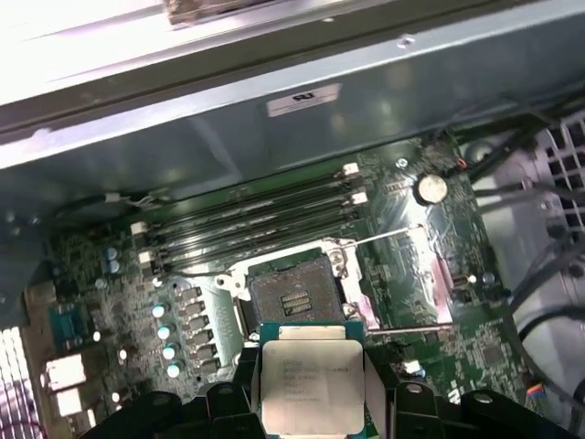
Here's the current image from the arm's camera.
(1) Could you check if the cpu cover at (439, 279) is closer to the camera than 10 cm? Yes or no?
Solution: no
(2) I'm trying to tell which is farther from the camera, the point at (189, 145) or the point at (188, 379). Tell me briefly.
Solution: The point at (188, 379).
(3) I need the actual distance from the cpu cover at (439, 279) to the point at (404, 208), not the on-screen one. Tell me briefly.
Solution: approx 6.8 cm
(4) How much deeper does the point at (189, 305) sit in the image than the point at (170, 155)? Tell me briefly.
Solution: 7.6 cm farther.
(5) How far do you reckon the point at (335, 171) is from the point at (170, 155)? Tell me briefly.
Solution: 12.3 cm or so.
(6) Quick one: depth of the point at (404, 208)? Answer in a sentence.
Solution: Its depth is about 25.7 cm.
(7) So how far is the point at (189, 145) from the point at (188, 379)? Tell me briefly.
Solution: Around 16.8 cm.
